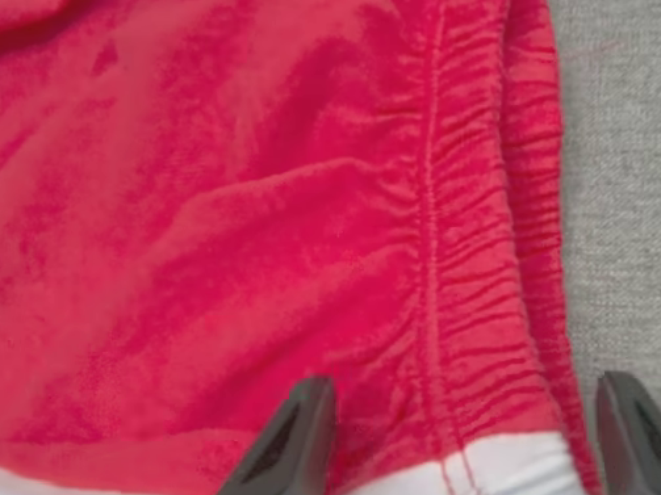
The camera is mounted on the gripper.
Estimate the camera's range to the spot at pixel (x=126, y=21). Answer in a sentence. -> Seen from the camera, the spot at pixel (x=126, y=21) lies at a depth of 169 millimetres.
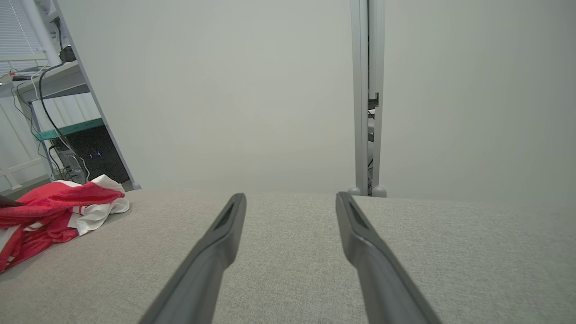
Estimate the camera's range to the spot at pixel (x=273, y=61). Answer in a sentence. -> Seen from the camera, the spot at pixel (x=273, y=61) lies at a depth of 606 millimetres.
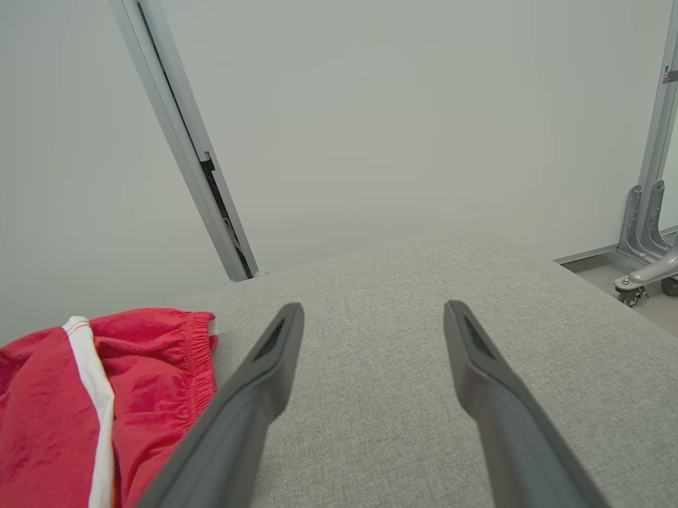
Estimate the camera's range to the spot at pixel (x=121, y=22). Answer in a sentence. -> Seen from the camera, the spot at pixel (x=121, y=22) lies at a depth of 572 millimetres.
